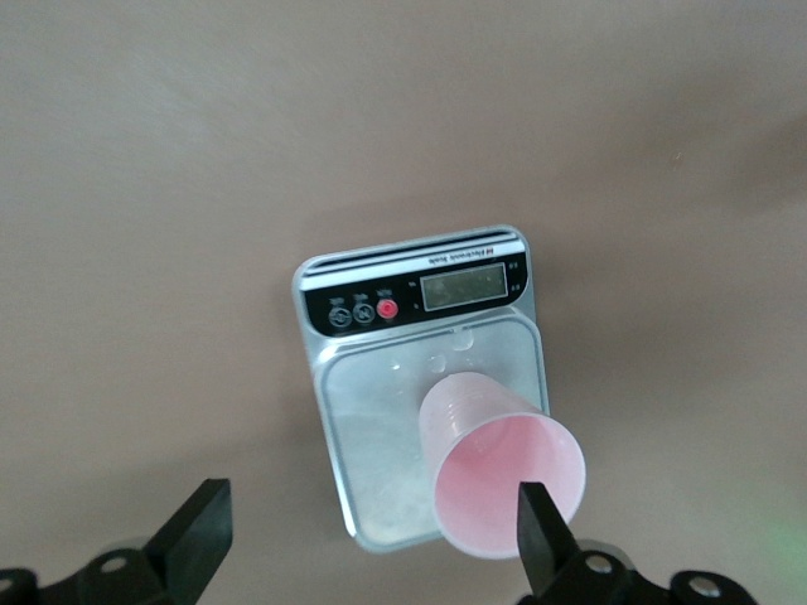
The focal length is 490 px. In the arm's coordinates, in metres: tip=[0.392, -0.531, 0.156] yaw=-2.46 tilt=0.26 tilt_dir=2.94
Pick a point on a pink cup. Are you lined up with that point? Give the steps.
Pink cup: at (488, 441)
Spot straight below the gripper: (350, 343)
Error right in the picture ~ 0.082 m
Error up in the picture ~ -0.064 m
Picture right, in the arm's axes = (cos(yaw), sin(yaw)) = (cos(-2.46), sin(-2.46)) = (-0.777, -0.630)
Picture up, in the arm's axes = (-sin(yaw), cos(yaw)) = (0.630, -0.777)
Move = error right * picture right + error up * picture up = 0.082 * (-0.777, -0.630) + (-0.064) * (0.630, -0.777) = (-0.104, -0.002) m
Goal = tip + move = (0.392, -0.531) + (-0.104, -0.002) = (0.288, -0.533) m
Distance to move = sqrt((-0.104)**2 + (-0.002)**2) = 0.104 m
Lined up (within 0.02 m)? 0.104 >= 0.02, so no
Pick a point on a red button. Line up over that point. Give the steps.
Red button: at (387, 308)
Spot straight below the gripper: (350, 343)
Error right in the picture ~ 0.024 m
Error up in the picture ~ 0.020 m
Picture right, in the arm's axes = (cos(yaw), sin(yaw)) = (cos(-2.46), sin(-2.46)) = (-0.777, -0.630)
Picture up, in the arm's axes = (-sin(yaw), cos(yaw)) = (0.630, -0.777)
Move = error right * picture right + error up * picture up = 0.024 * (-0.777, -0.630) + 0.020 * (0.630, -0.777) = (-0.006, -0.031) m
Goal = tip + move = (0.392, -0.531) + (-0.006, -0.031) = (0.386, -0.562) m
Distance to move = sqrt((-0.006)**2 + (-0.031)**2) = 0.032 m
Lined up before the move (within 0.02 m)? 0.032 >= 0.02, so no
